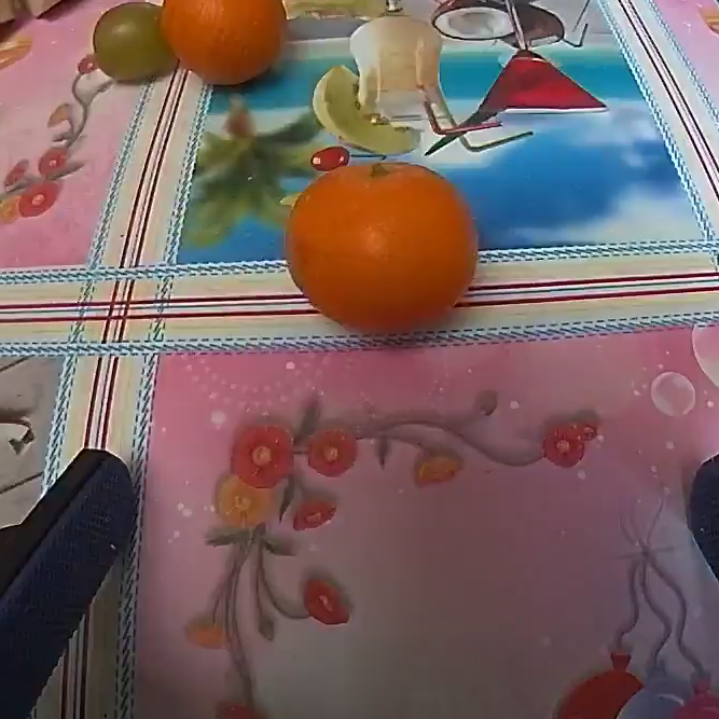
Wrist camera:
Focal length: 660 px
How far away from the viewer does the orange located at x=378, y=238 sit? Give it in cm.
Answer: 10.9 cm
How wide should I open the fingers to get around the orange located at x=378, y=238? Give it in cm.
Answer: 3.4 cm
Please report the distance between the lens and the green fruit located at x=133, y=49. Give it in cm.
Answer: 16.9 cm
